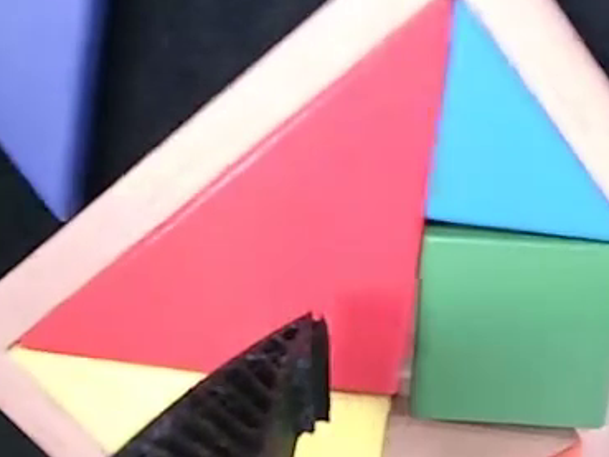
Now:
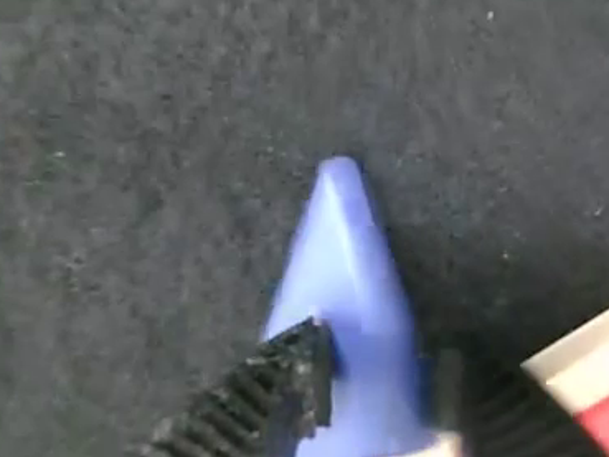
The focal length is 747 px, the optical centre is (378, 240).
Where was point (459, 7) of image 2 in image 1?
out of view
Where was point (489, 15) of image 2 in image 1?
out of view
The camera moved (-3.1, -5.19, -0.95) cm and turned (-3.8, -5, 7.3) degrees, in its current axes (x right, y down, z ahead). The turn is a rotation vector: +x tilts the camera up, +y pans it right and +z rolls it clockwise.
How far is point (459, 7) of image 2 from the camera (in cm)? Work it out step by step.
In image 1: out of view, so can't triangulate
Depth ≈ 11.1 cm
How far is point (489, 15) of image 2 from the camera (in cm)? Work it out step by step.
In image 1: out of view, so can't triangulate
Depth ≈ 11.1 cm
